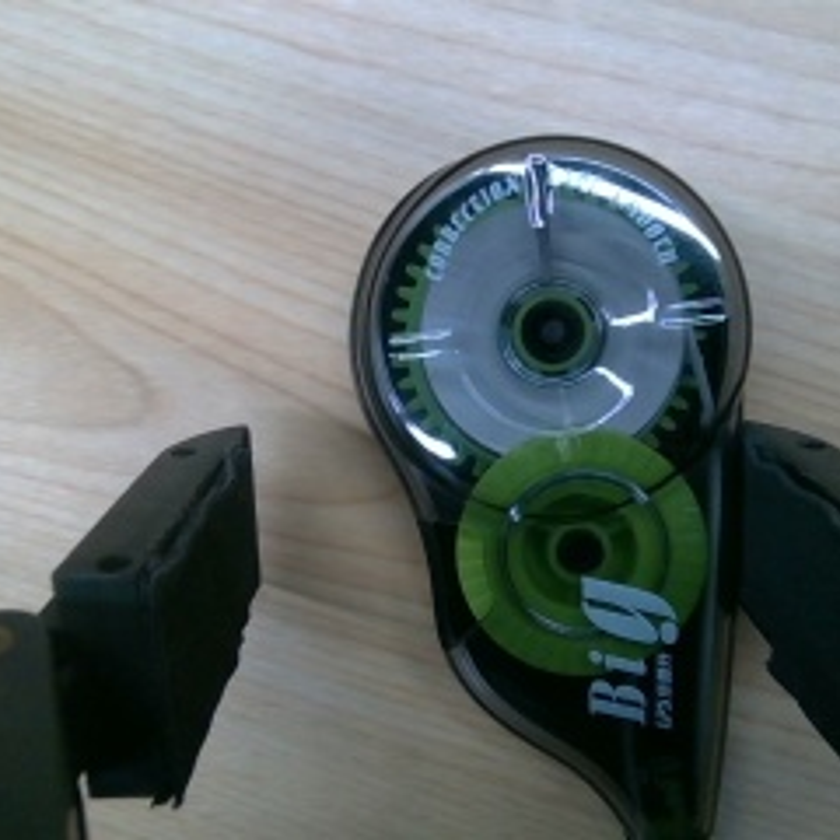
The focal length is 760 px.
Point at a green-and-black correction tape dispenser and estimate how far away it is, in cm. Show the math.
Position in the image: (554, 327)
Opposite edges: (533, 739), (558, 137)
Size in the image = sqrt((558 - 533)**2 + (739 - 137)**2) = 603 px
Real size ~ 6.7 cm
Depth = focal length * real size / size in the image = 760 * 6.7 / 603 = 8.4 cm
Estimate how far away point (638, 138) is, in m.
0.108
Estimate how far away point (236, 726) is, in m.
0.112
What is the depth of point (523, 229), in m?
0.082
